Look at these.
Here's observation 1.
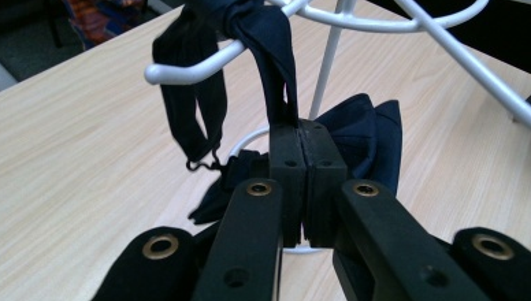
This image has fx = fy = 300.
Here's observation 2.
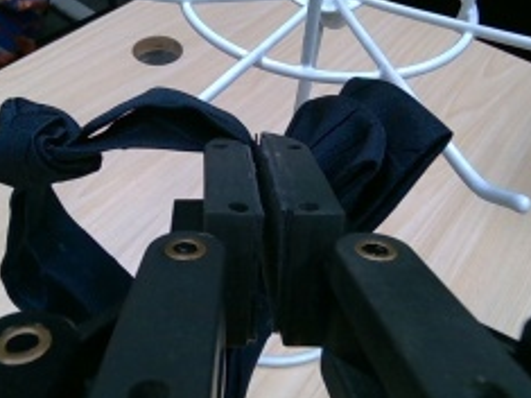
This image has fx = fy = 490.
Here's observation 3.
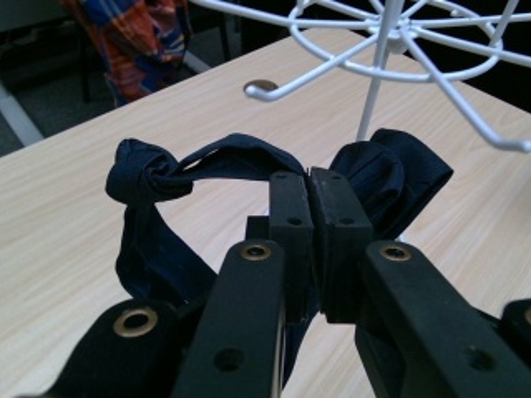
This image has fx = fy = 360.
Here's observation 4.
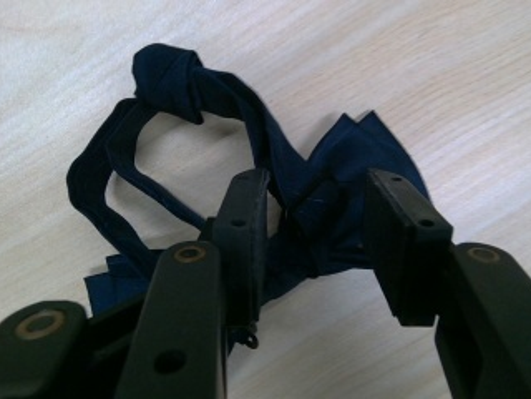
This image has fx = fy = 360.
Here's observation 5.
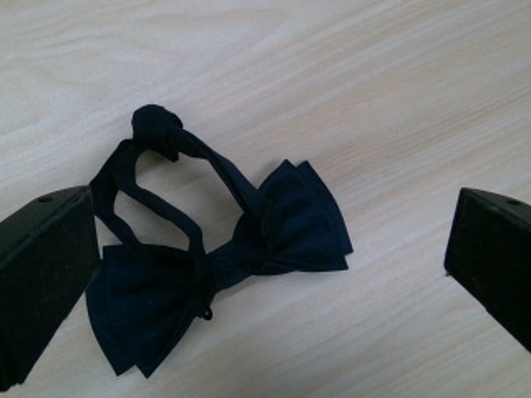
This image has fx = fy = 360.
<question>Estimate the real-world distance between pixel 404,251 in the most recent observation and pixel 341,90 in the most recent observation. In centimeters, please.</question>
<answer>roughly 8.8 centimetres</answer>
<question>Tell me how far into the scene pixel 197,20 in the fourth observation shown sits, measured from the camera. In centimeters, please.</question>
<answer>Looks like 12.1 centimetres.</answer>
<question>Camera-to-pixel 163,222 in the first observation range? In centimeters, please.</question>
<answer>The depth is 25.9 centimetres.</answer>
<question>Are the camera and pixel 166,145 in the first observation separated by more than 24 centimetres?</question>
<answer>yes</answer>
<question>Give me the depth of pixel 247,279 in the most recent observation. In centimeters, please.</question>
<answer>Approximately 16.7 centimetres.</answer>
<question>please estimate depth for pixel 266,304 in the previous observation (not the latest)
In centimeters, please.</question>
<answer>It's about 12.7 centimetres away.</answer>
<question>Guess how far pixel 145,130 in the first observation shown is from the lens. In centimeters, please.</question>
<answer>Roughly 31.6 centimetres.</answer>
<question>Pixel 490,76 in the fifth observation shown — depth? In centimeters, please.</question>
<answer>It's 20.6 centimetres away.</answer>
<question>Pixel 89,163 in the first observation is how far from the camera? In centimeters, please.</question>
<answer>I'd say 28.8 centimetres.</answer>
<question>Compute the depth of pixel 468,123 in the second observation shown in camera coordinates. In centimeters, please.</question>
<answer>Close to 46.0 centimetres.</answer>
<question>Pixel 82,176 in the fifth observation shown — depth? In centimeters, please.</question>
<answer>Somewhere near 15.7 centimetres.</answer>
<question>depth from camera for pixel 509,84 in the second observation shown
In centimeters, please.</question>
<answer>Depth: 50.4 centimetres.</answer>
